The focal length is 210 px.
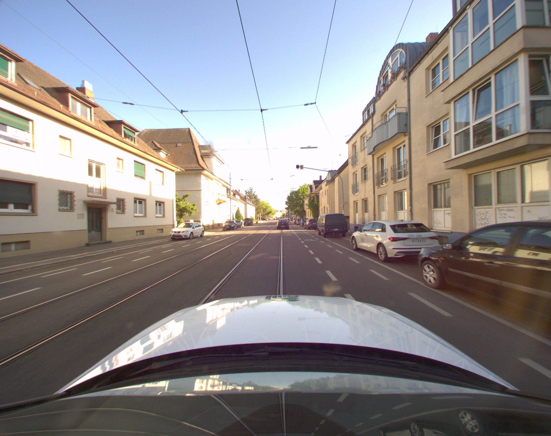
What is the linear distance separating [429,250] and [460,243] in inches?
31.6

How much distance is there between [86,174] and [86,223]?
2.83 meters

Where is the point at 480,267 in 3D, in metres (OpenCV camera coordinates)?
(3.30, 0.82, 3.37)

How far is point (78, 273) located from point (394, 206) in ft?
49.3

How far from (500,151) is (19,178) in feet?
58.3

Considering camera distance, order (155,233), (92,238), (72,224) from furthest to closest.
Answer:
(155,233)
(92,238)
(72,224)

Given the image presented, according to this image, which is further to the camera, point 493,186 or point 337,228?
point 337,228

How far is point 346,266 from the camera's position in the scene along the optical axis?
6.59 m

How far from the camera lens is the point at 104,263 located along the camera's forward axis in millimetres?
7874

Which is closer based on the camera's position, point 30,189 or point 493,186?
point 493,186

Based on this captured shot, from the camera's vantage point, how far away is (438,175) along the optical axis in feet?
30.0

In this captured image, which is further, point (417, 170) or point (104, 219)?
point (104, 219)

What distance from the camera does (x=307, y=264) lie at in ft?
22.6

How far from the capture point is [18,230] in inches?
349

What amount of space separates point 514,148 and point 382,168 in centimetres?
1033

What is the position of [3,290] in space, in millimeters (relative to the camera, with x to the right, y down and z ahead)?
(-6523, 1712, 4871)

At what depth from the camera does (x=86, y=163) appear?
1194cm

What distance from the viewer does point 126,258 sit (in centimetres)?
865

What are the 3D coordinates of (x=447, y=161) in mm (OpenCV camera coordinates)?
(6350, -2045, 7805)

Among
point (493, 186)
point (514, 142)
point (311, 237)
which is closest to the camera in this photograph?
point (514, 142)

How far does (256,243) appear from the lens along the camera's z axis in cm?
1326

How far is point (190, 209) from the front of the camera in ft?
81.5

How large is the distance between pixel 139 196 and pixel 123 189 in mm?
1641
